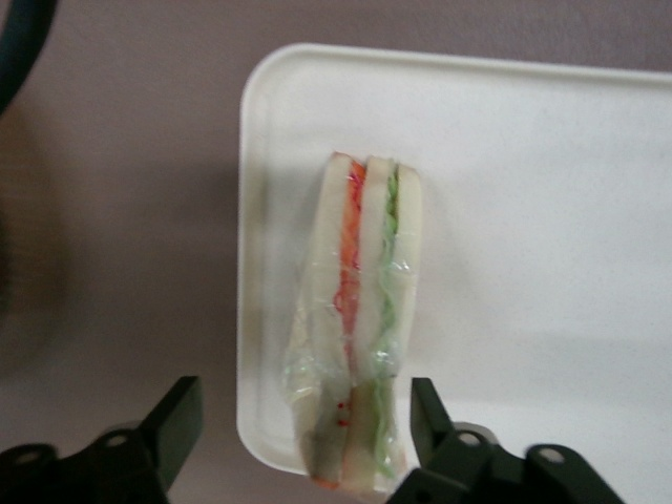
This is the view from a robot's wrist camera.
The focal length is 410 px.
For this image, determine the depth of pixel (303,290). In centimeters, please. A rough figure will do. 19
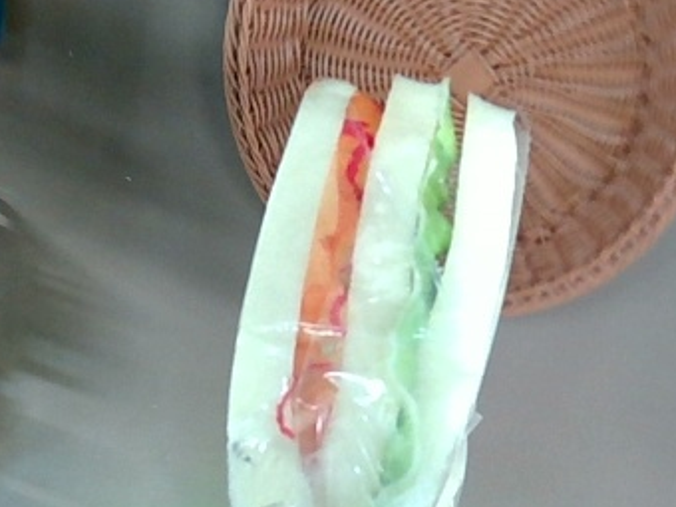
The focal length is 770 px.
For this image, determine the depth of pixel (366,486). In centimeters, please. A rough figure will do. 13
